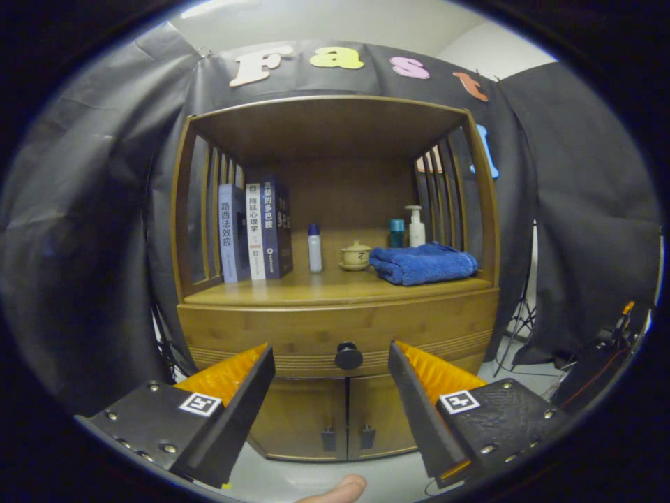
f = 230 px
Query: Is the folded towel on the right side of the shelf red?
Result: No, the folded towel is blue.
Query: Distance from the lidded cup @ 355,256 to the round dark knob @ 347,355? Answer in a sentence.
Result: Measured in 3D, the distance from the round dark knob @ 347,355 to the lidded cup @ 355,256 is 321 millimetres.
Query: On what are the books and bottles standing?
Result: They are standing on the open shelf of a wooden cabinet.
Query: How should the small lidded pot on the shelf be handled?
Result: Grip gently and keep it upright.
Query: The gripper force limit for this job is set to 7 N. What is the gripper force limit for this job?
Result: The gripper force limit is 7 N.
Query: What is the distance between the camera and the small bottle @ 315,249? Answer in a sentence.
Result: Along the camera's viewing axis, the small bottle @ 315,249 is 570 millimetres out.
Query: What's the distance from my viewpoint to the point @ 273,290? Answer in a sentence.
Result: The distance from the camera to the point @ 273,290 is 394 millimetres.
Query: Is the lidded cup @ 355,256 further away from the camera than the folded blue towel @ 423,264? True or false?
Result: True.
